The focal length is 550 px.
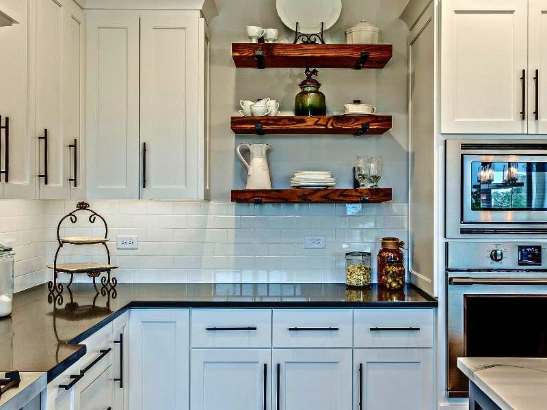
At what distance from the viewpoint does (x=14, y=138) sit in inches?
86.9

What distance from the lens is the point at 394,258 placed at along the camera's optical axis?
315 centimetres

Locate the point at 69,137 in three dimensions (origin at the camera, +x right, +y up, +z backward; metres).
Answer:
(-1.04, 0.35, -2.84)

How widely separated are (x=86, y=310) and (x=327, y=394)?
123 centimetres

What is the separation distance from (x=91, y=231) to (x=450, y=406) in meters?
2.26

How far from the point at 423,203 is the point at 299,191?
0.68 metres

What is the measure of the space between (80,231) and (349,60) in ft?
6.29

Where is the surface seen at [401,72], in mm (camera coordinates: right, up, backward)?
(786, 810, -3394)

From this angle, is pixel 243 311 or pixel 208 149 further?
pixel 208 149

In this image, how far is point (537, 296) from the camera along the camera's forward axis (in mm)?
2713

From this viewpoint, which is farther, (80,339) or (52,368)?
(80,339)

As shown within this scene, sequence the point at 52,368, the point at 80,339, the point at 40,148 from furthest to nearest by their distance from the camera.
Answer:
the point at 40,148
the point at 80,339
the point at 52,368

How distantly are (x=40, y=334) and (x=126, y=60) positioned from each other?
1.60 m

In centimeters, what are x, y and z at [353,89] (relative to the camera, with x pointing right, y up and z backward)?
(49, 71, -342)

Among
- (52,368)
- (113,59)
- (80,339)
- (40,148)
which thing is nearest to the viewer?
(52,368)

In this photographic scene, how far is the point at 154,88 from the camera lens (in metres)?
3.05

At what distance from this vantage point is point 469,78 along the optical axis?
2750mm

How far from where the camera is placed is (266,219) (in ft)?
11.2

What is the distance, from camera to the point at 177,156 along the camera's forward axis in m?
3.06

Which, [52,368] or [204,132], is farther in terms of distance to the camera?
[204,132]

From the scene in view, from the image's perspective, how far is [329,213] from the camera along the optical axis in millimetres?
3406

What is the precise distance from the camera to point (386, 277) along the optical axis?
316cm

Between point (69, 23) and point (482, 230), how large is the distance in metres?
2.33
